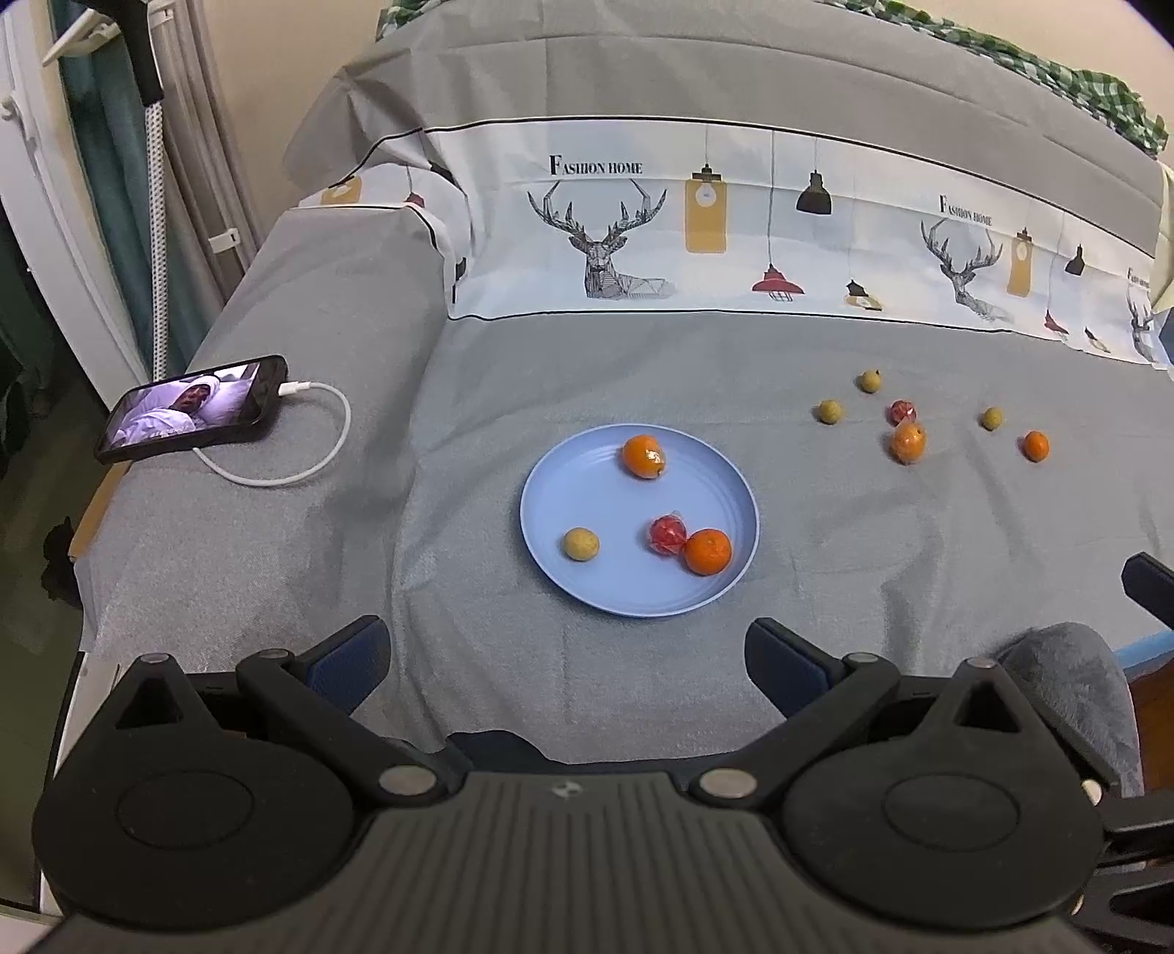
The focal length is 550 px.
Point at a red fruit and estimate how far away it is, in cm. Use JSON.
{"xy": [666, 531], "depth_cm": 43.0}
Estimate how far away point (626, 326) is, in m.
0.654
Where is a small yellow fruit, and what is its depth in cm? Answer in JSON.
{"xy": [580, 544], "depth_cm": 43.1}
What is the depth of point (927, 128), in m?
0.566
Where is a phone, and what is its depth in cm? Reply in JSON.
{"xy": [218, 405], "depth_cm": 31.9}
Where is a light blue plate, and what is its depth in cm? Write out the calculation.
Pixel: (580, 485)
Endpoints: (521, 521), (758, 521)
Span in pixels = 758 - 521 = 237 px
Actual span ≈ 20.0 cm
Depth = focal length * actual span / span in pixels = 550 * 20.0 / 237 = 46.4 cm
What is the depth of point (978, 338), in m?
0.648
